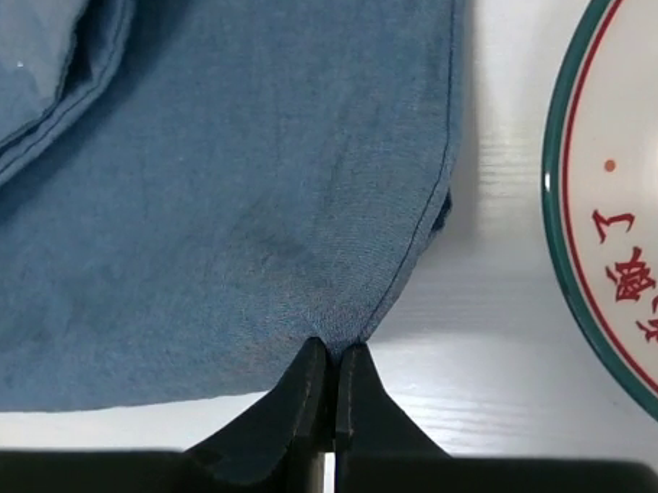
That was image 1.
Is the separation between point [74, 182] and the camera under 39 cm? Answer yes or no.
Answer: yes
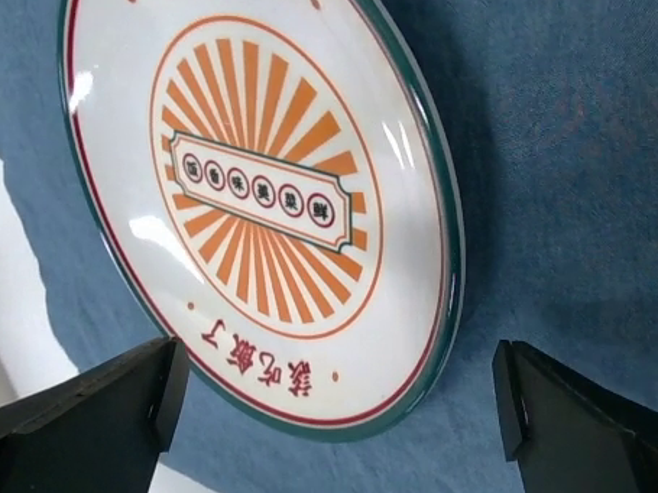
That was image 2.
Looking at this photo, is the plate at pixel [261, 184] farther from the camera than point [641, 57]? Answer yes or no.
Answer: yes
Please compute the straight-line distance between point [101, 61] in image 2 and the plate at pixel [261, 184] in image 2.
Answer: 9.0 cm
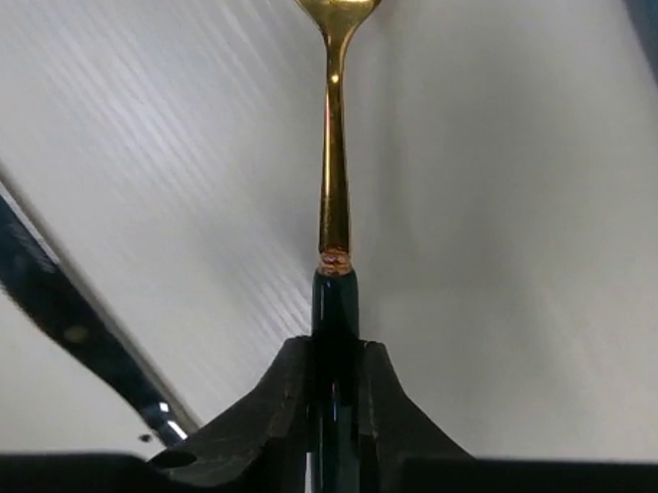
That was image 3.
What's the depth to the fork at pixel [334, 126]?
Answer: 12.7 cm
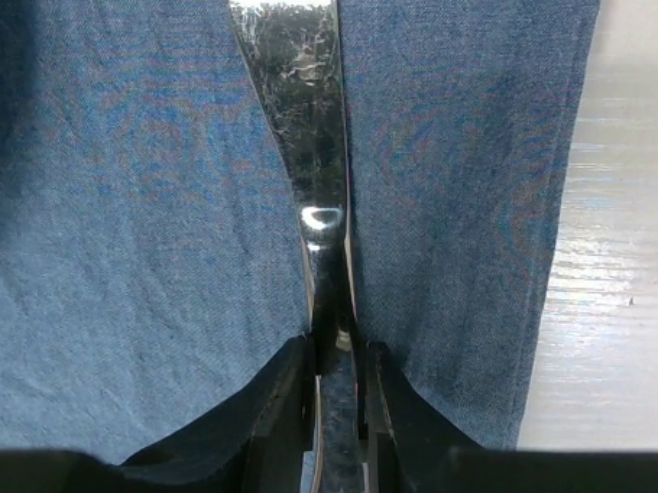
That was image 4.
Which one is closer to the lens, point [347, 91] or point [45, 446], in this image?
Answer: point [347, 91]
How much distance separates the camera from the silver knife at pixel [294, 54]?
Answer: 11.5 cm
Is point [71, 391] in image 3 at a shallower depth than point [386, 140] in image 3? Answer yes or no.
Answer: no
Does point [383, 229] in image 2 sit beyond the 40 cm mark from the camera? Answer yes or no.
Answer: no
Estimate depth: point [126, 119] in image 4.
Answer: 12.7 cm
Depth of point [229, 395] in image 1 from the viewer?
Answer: 22.2 cm
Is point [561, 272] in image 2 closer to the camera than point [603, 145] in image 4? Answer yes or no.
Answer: no
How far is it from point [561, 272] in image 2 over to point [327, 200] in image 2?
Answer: 8.1 cm
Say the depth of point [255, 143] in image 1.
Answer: 21.4 cm
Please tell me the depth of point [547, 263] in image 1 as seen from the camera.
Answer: 19.3 cm
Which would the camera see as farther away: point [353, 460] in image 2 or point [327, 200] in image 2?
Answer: point [353, 460] in image 2
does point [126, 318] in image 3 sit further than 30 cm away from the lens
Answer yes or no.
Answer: no
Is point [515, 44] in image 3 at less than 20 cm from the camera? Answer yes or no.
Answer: yes
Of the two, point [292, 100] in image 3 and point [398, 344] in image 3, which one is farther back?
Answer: point [398, 344] in image 3
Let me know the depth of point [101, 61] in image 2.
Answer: 24.0 cm
